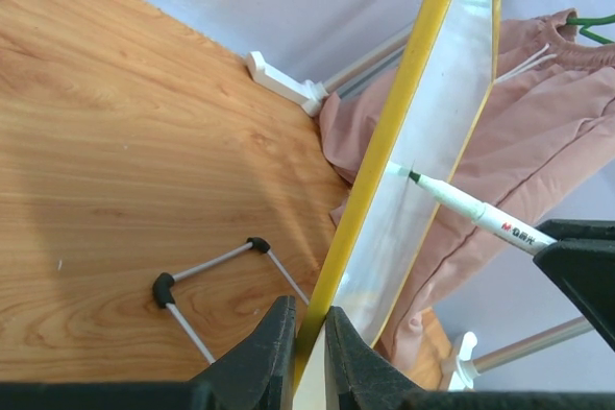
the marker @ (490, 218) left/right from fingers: 71 mm right
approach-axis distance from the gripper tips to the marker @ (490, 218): 46 mm
